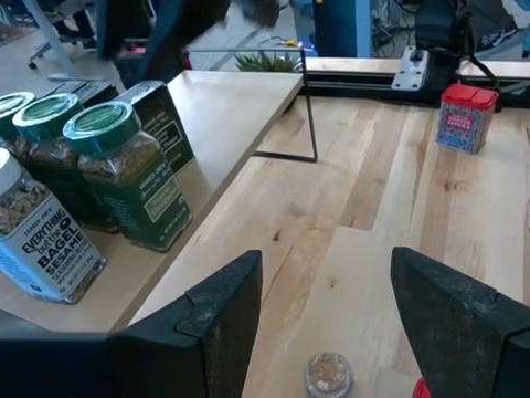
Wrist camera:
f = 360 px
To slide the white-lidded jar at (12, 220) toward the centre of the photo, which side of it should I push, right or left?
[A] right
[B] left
B

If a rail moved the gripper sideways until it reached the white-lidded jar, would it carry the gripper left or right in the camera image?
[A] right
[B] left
B

